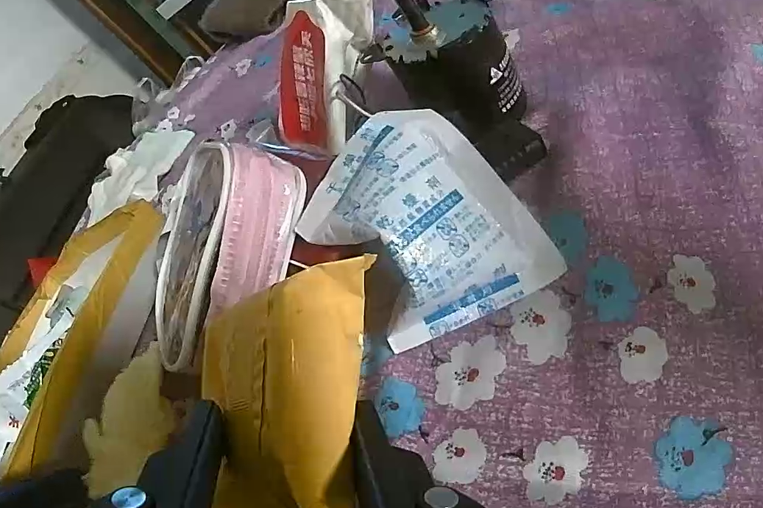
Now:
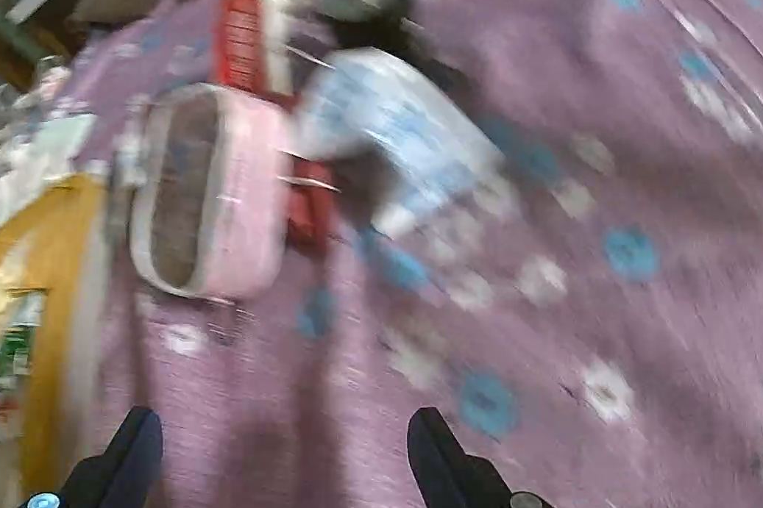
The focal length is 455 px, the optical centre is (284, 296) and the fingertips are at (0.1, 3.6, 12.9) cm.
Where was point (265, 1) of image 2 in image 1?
[327, 38]
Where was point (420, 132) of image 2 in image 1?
[446, 225]
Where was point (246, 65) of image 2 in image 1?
[309, 108]
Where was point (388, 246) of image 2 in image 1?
[389, 364]
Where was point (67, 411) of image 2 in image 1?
[69, 435]
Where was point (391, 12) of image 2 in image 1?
[462, 56]
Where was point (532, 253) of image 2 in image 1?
[558, 424]
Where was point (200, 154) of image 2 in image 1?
[207, 218]
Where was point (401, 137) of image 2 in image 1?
[416, 229]
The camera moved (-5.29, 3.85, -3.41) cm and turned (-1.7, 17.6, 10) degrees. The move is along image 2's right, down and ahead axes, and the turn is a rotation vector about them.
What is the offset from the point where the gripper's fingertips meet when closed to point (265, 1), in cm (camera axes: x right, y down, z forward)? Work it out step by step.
Same point in image 1: (327, 38)
Lens distortion: noticeable, but triangulation still works here
Corrected for the turn = (327, 38) rotated by (1.7, -17.6, -10) degrees = (136, 19)
Parallax in x = 136 - 265 = -129 px
Pixels from centre = 136 - 284 = -148 px
Depth = (focal length × move right - pixels from centre × move ahead) / parallax = (455 × (-5.29) - (-148) × (-3.41)) / (-129) = (-2406.95 - 504.68) / (-129) = -2911.63 / (-129) = 22.6 cm
Right of the camera ≈ -1.1 cm
Down from the camera ≈ -17.3 cm
Offset = (right, down, depth) - fingertips = (-1.1, -17.3, 22.6) - (0.1, 3.6, 12.9) = (-1.2, -20.9, 9.7) cm
Is that point where the fingertips would close? no
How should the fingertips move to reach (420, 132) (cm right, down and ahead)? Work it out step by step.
Same point in image 1: (446, 225)
Lens distortion: noticeable, but triangulation still works here
Corrected for the turn = (446, 225) rotated by (1.7, -17.6, -10) degrees = (286, 201)
Parallax in x = 286 - 420 = -134 px
Pixels from centre = 286 - 284 = 2 px
Depth = (focal length × move right - pixels from centre × move ahead) / parallax = (455 × (-5.29) - 2 × (-3.41)) / (-134) = (-2406.95 - (-6.82)) / (-134) = -2400.13 / (-134) = 17.9 cm
Right of the camera ≈ 5.8 cm
Down from the camera ≈ -7.0 cm
Offset = (right, down, depth) - fingertips = (5.8, -7.0, 17.9) - (0.1, 3.6, 12.9) = (5.7, -10.6, 5.0) cm
Is that point where the fingertips would close? no
